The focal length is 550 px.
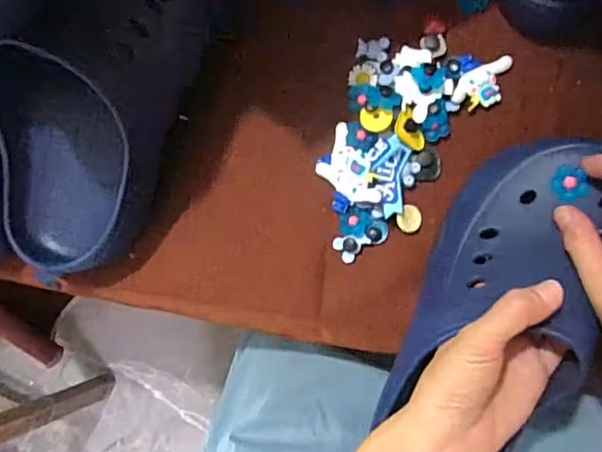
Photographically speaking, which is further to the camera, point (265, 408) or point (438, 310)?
point (265, 408)

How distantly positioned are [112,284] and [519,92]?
13.73 inches

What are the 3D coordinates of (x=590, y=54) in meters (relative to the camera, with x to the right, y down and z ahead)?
(0.227, -0.135, 0.400)

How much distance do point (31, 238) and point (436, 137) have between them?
29.9 cm

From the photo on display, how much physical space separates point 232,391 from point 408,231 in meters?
0.26

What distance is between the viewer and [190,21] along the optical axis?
15.06 inches

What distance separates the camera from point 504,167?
0.37 m

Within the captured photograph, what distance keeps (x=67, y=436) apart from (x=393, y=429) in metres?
0.99

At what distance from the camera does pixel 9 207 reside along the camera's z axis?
0.41 m

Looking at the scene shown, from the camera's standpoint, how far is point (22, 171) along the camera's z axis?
1.332 ft

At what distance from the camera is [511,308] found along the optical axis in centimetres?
28.0

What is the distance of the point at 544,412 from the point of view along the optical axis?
466mm

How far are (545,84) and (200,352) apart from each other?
866mm

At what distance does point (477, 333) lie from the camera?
0.934ft

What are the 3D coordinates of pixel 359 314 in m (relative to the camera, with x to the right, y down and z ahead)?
(0.046, 0.066, 0.412)

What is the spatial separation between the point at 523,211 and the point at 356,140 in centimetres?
13.7

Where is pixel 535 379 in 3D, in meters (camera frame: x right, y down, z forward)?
(0.142, 0.093, 0.317)

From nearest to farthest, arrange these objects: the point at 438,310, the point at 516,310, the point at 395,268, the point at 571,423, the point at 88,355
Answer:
the point at 516,310, the point at 438,310, the point at 395,268, the point at 571,423, the point at 88,355

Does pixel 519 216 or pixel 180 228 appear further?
pixel 180 228

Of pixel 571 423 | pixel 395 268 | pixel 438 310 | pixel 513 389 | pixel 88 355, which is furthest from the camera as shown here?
pixel 88 355

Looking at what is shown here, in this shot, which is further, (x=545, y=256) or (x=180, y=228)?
(x=180, y=228)

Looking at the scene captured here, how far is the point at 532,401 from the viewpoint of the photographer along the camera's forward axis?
0.31 metres

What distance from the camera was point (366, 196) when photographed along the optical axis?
1.285 feet
